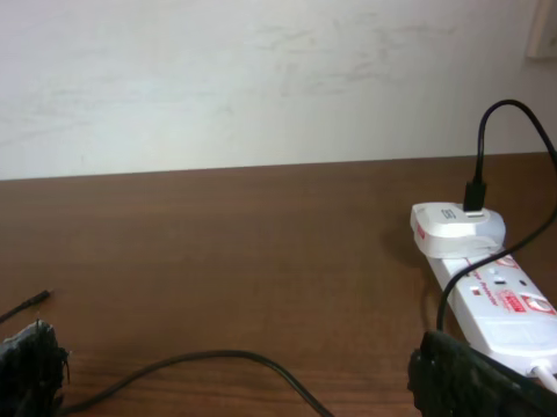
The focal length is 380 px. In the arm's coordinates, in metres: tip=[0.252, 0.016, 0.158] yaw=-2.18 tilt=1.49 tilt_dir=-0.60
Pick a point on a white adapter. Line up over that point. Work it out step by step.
White adapter: at (456, 233)
Spot straight below the gripper: below the image
Gap right in the image ≈ 0.176 m
Gap up in the image ≈ 0.212 m
Image right, in the arm's axes = (cos(yaw), sin(yaw)) = (cos(-2.18), sin(-2.18)) = (-0.572, -0.820)
Image up, in the arm's axes = (-sin(yaw), cos(yaw)) = (0.820, -0.572)
Move = gap right × image right + gap up × image up = 0.176 × (-0.572, -0.820) + 0.212 × (0.820, -0.572) = (0.073, -0.266) m
New position = tip + move = (0.252, 0.016) + (0.073, -0.266) = (0.325, -0.250) m
Length of the move = √(0.073² + (-0.266)²) = 0.276 m
Lined up to begin with (within 0.02 m)? 0.276 ≥ 0.02, so no
